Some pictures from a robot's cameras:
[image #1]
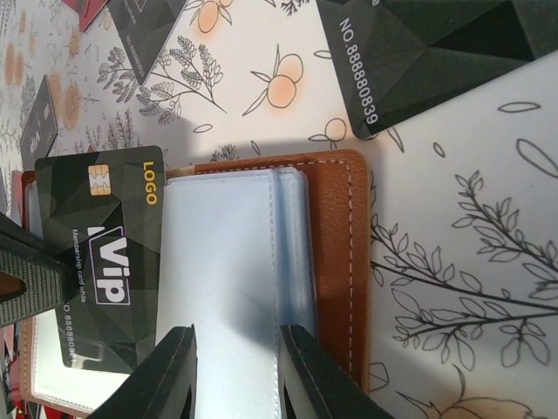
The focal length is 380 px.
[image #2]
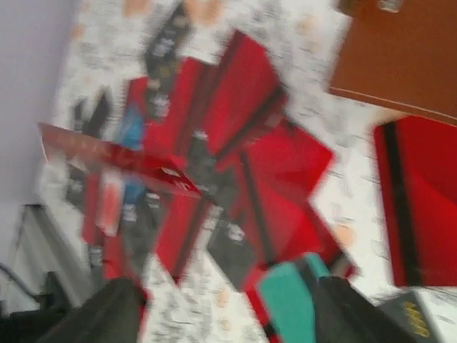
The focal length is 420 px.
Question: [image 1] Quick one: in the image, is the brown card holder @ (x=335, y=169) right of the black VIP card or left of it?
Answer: Right

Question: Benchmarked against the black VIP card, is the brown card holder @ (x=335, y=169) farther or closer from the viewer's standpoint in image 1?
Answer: Closer

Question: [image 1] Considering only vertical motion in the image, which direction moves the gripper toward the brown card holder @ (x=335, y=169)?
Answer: Up

